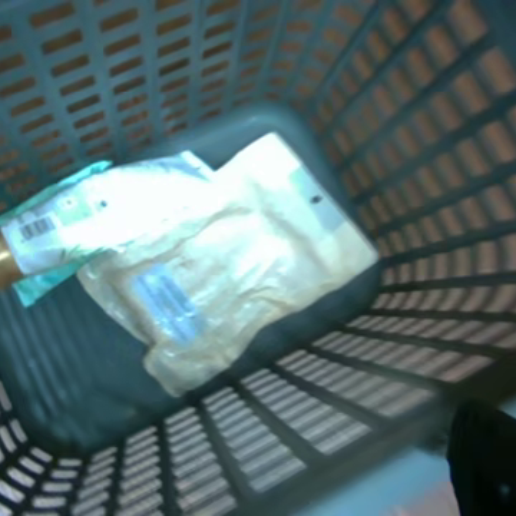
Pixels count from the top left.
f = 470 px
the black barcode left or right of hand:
Left
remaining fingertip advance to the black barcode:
28.2 cm
